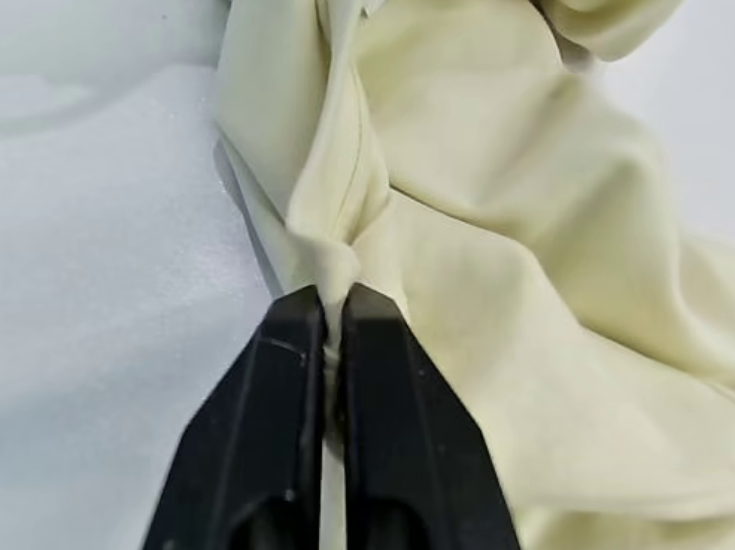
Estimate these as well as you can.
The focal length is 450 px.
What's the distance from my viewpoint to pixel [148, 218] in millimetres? 125 mm or so.
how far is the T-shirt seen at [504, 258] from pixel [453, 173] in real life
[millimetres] I get 31 mm.
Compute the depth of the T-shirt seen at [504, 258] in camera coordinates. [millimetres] 115 mm or so.
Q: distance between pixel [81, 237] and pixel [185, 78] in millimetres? Just about 61 mm.
